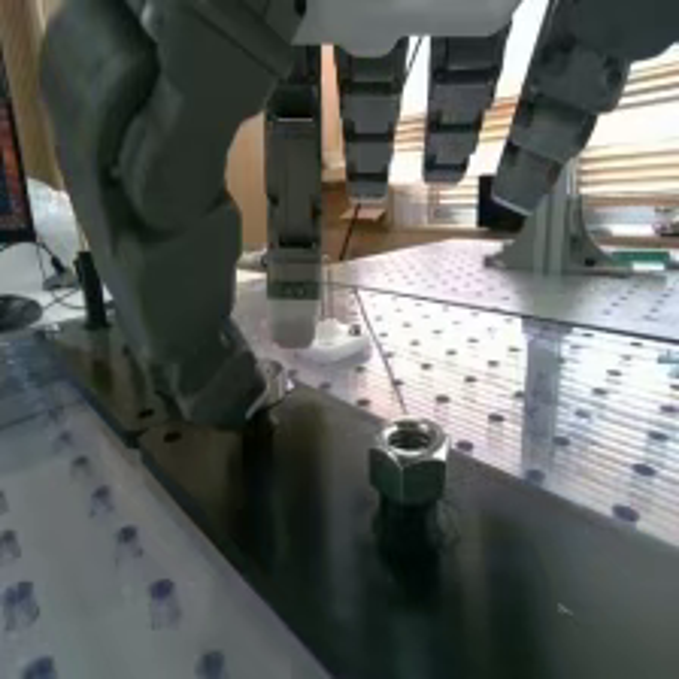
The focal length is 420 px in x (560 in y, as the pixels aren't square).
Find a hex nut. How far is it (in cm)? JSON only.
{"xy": [407, 459], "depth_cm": 9.3}
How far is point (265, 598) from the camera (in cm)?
9.5
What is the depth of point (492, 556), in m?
0.10
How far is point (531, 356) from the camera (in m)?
0.22
